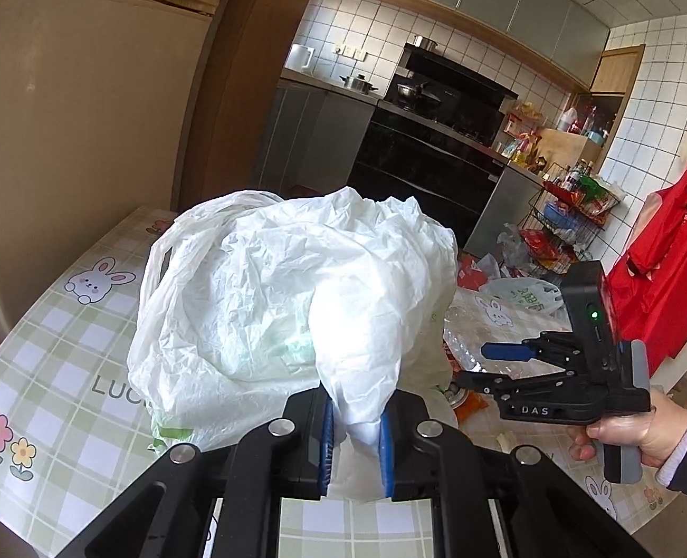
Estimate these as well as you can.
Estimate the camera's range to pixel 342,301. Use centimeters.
10.1 centimeters
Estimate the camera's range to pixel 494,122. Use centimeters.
206.0 centimeters
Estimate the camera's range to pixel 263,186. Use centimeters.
144.5 centimeters
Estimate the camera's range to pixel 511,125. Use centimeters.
205.6 centimeters
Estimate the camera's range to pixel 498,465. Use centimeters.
6.3 centimeters
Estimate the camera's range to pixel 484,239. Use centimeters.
203.6 centimeters
